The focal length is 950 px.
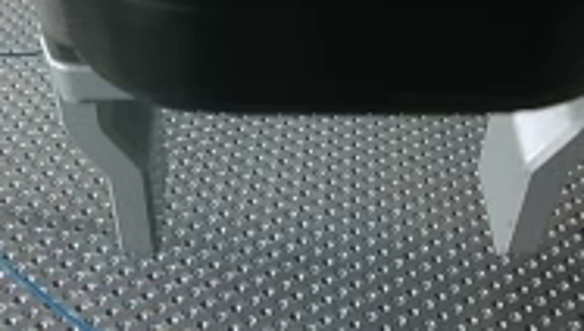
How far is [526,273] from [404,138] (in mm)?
181

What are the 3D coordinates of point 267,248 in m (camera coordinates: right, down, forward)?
(-0.018, 0.060, 0.684)

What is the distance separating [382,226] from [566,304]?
0.468ft

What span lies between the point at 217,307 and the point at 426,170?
0.249 meters

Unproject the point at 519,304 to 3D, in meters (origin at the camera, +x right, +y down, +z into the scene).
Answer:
(0.159, 0.097, 0.670)

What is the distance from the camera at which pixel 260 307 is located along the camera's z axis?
632mm

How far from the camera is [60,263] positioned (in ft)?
2.110

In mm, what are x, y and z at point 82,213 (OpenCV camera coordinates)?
(-153, 35, 688)

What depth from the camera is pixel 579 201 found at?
2.572 ft

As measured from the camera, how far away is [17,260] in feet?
2.099

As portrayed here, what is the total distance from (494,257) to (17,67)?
45.0cm

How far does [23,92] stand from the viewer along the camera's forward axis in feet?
2.670

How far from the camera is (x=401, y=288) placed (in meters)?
0.666

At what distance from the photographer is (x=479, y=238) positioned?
72.4 centimetres

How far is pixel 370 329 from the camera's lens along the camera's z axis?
2.062 ft

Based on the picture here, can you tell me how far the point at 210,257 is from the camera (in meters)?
0.667
